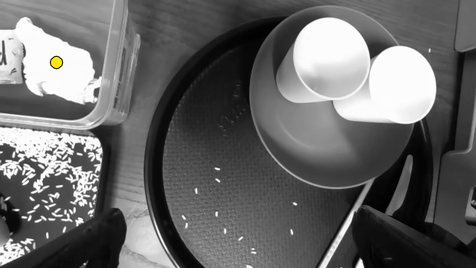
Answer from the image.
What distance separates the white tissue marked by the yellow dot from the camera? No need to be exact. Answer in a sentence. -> The camera sees the white tissue marked by the yellow dot at a depth of 234mm.
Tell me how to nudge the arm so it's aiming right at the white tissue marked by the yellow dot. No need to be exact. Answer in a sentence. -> Aligning the claw with the white tissue marked by the yellow dot in the gripper frame takes 180mm to the left and 32mm up.
